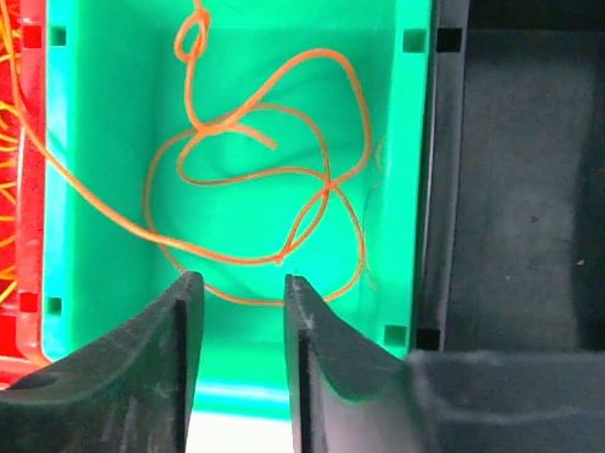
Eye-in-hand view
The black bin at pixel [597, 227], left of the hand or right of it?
right
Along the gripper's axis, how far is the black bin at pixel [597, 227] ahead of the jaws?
59 mm
